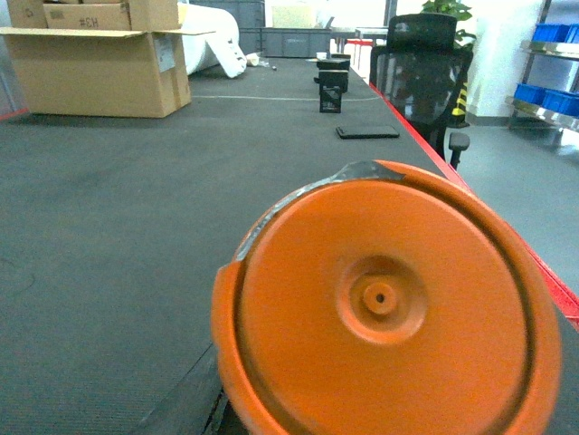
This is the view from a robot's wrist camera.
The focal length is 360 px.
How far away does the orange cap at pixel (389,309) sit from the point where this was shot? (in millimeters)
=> 73 mm.
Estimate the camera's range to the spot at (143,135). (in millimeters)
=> 1005 mm.
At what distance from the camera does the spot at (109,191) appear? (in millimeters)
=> 691 mm.
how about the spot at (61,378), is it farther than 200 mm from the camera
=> Yes.
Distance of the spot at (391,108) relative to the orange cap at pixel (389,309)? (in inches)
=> 55.5 in.
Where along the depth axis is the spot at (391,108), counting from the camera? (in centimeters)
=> 136.4 cm.
